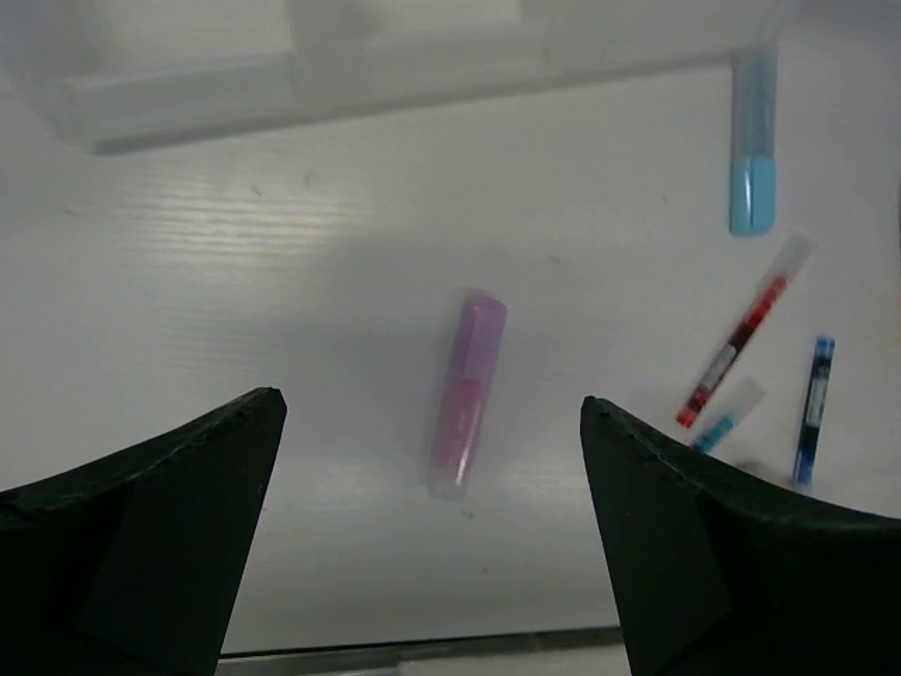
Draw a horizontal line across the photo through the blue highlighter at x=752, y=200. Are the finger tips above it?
no
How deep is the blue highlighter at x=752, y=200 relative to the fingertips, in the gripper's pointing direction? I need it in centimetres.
19.2
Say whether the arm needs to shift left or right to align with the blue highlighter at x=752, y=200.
right
